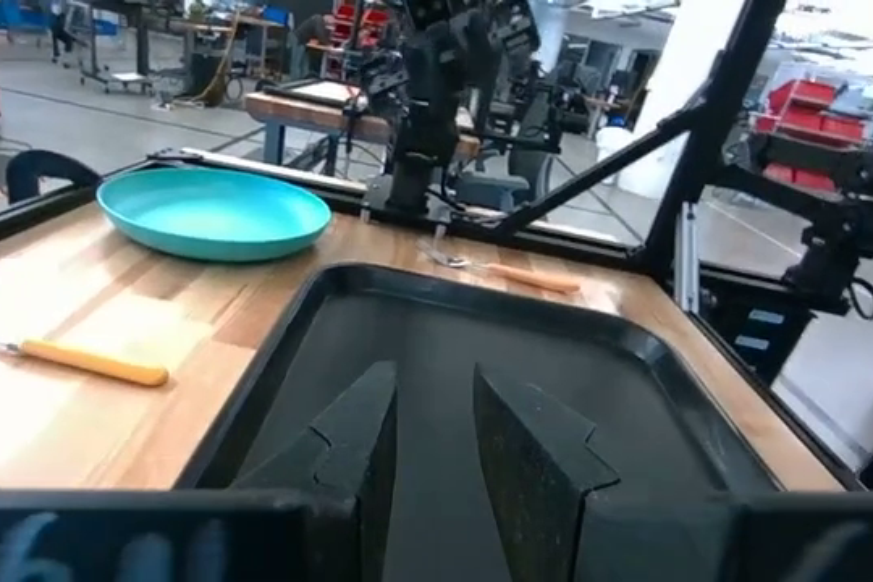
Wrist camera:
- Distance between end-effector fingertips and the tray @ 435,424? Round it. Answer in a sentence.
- Right now, the tray @ 435,424 is 27cm from the gripper tips.
